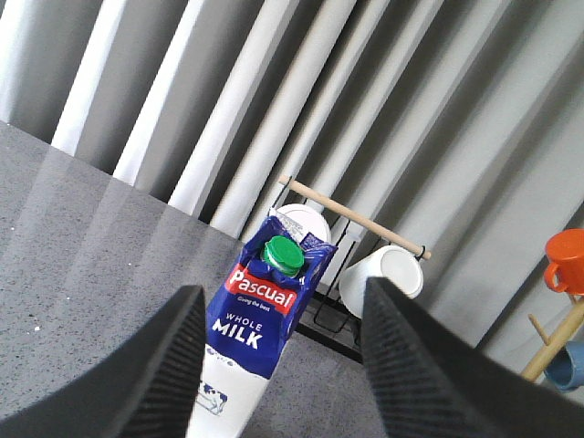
Is the surface at 168,205 less than 1000 mm away from where the picture was taken? (yes/no)
Answer: Yes
Who's farther from the camera here, the surface at 359,376 or the surface at 516,318?
Answer: The surface at 516,318
how far away is the surface at 299,89 from the camera in this shot
Roughly is fine.
Answer: 745 mm
At what distance from the camera does the surface at 194,120 appear? Roughly is fine.
Answer: 806 mm
Camera distance of the surface at 182,175? Roughly is fine.
Answer: 808 mm
Let me check the distance from the surface at 516,318 to the surface at 168,205. Roughly is fine.
Answer: 699 mm
